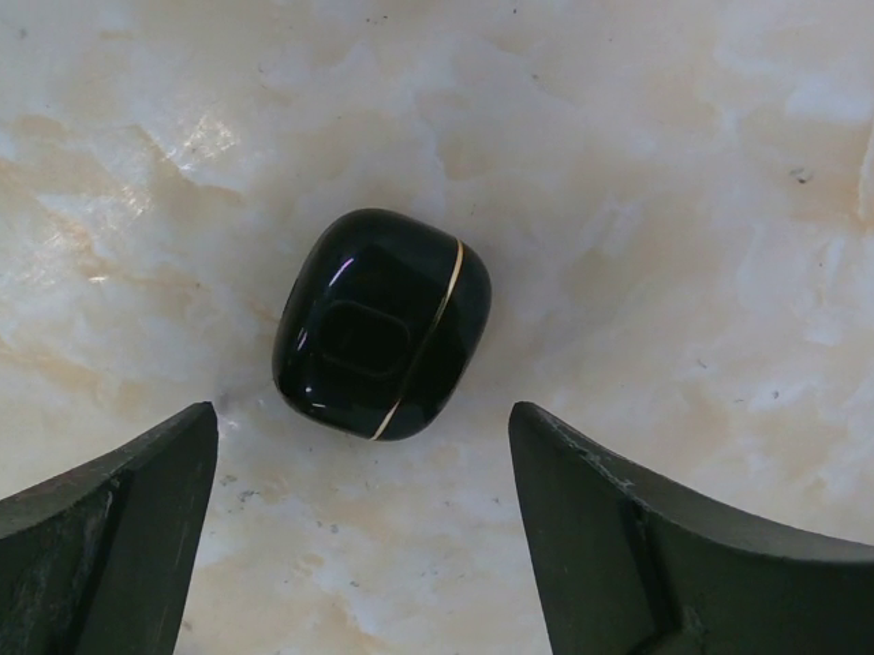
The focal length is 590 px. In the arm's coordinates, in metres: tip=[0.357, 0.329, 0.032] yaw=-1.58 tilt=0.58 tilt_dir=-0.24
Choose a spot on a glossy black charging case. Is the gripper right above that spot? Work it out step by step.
Glossy black charging case: at (383, 324)
Spot straight below the gripper: (362, 412)
Offset right in the image ≈ 0.003 m
Offset up in the image ≈ 0.026 m
Image right, in the arm's axes = (cos(yaw), sin(yaw)) = (cos(-1.58), sin(-1.58)) = (-0.009, -1.000)
Image up, in the arm's axes = (-sin(yaw), cos(yaw)) = (1.000, -0.009)
Move = offset right × image right + offset up × image up = 0.003 × (-0.009, -1.000) + 0.026 × (1.000, -0.009) = (0.026, -0.003) m
New position = tip + move = (0.357, 0.329) + (0.026, -0.003) = (0.383, 0.326) m
Length of the move = √(0.026² + (-0.003)²) = 0.026 m
Lined up (within 0.02 m)? 0.026 ≥ 0.02, so no
